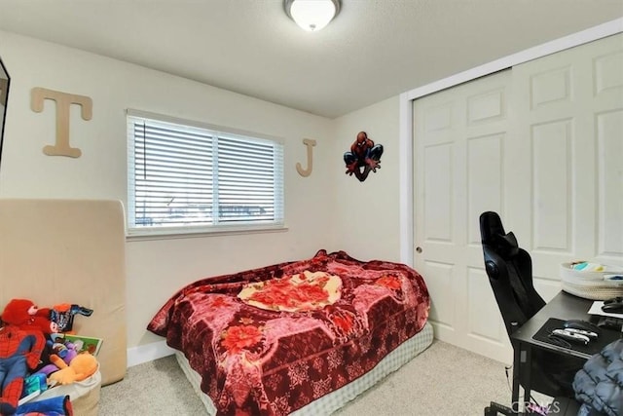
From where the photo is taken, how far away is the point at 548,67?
83.2 inches

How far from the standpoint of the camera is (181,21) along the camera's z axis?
1823 mm

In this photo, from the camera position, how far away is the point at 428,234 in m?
2.87

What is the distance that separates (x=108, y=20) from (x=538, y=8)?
2623mm

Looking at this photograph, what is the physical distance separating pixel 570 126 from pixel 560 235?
2.53ft

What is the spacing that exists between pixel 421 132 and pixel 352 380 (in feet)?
7.58

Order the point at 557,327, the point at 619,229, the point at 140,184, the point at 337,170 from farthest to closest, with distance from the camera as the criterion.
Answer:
the point at 337,170 → the point at 140,184 → the point at 619,229 → the point at 557,327

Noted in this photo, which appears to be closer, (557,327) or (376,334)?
(557,327)

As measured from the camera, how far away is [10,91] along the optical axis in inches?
75.2

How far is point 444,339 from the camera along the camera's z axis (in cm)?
274

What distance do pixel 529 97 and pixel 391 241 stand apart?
171 centimetres

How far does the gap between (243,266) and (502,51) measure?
9.50ft

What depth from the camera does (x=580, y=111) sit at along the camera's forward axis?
1987 mm

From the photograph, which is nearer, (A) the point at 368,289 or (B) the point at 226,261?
(A) the point at 368,289

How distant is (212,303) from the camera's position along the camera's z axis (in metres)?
2.09

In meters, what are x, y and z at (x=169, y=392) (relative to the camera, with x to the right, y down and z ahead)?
(-0.97, 1.26, 1.98)

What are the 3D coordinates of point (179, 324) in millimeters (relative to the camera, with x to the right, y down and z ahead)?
(-1011, 895, 2217)

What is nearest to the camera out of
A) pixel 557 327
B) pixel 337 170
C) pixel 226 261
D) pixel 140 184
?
pixel 557 327

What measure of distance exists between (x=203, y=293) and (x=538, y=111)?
115 inches

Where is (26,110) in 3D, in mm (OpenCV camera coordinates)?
(-1929, -659, 1959)

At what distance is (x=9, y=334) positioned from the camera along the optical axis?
157 cm

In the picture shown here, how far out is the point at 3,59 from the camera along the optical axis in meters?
1.89

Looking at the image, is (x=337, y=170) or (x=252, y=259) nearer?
(x=252, y=259)
